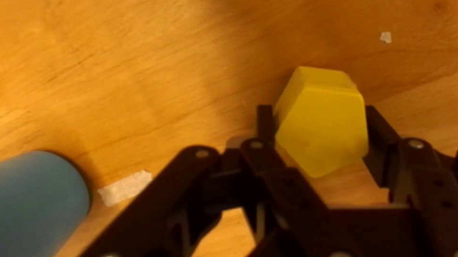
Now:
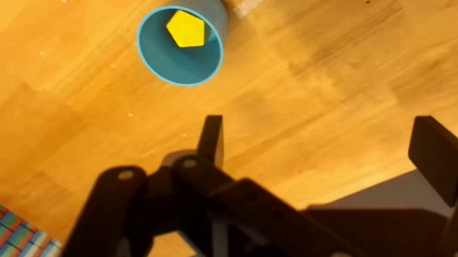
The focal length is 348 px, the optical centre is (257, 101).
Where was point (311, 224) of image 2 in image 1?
on the gripper
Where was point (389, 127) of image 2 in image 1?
out of view
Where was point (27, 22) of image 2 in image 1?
out of view
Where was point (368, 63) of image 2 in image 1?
out of view
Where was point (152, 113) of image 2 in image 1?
out of view
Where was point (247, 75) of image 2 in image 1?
out of view
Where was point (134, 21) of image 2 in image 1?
out of view
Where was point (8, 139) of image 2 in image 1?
out of view
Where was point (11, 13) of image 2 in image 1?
out of view
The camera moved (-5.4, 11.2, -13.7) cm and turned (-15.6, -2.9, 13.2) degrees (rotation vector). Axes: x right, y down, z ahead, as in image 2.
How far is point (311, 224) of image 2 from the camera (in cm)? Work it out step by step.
In image 1: it moves with the camera, so can't triangulate
Depth by eye ≈ 7.8 cm
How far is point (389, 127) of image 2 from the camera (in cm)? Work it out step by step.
In image 1: out of view, so can't triangulate
Depth by eye ≈ 43.3 cm
